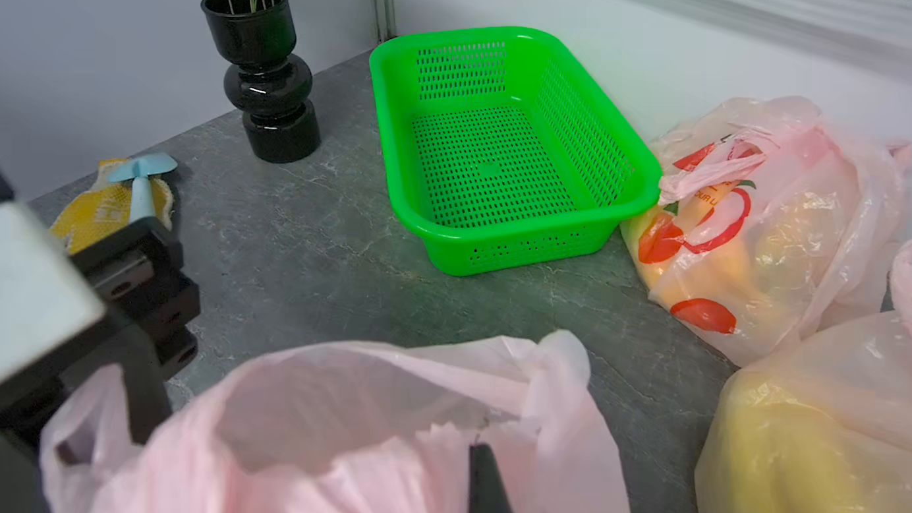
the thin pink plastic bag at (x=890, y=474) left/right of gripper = right
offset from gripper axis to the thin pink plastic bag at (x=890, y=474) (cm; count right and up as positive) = (23.7, -13.6)
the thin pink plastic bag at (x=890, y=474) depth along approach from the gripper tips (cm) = 9.9
